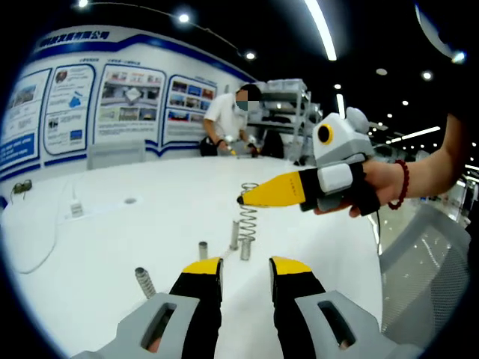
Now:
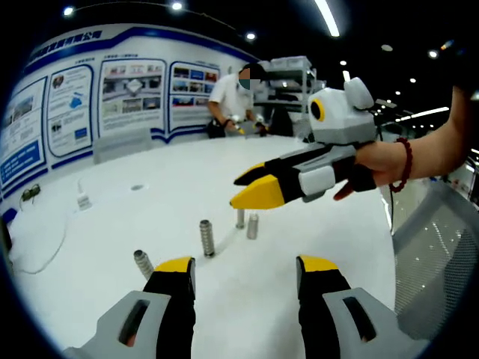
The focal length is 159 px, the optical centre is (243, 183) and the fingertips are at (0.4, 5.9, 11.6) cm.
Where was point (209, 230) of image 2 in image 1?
[207, 252]
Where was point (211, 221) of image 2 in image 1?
[208, 243]
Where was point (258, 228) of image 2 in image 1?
[251, 249]
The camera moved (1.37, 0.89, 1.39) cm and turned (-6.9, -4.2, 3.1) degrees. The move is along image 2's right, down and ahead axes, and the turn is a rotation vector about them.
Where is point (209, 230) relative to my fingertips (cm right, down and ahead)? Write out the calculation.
Match in image 1: (207, 252)
Lens distortion: too large to triangulate
Depth ≈ 18.4 cm
Right of the camera ≈ -4.0 cm
Down from the camera ≈ 5.7 cm
From the fingertips = (right, down, depth) - fingertips = (-4.0, 5.7, 18.4) - (0.4, 5.9, 11.6) = (-4.4, -0.2, 6.8) cm
Would the fingertips close on that exact spot? no
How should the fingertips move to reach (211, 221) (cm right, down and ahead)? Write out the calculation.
Match in image 1: (208, 243)
Lens distortion: too large to triangulate
Depth ≈ 27.4 cm
Right of the camera ≈ -5.6 cm
Down from the camera ≈ 6.8 cm
From the fingertips = (right, down, depth) - fingertips = (-5.6, 6.8, 27.4) - (0.4, 5.9, 11.6) = (-6.0, 0.9, 15.8) cm
Would the fingertips close on that exact spot? no
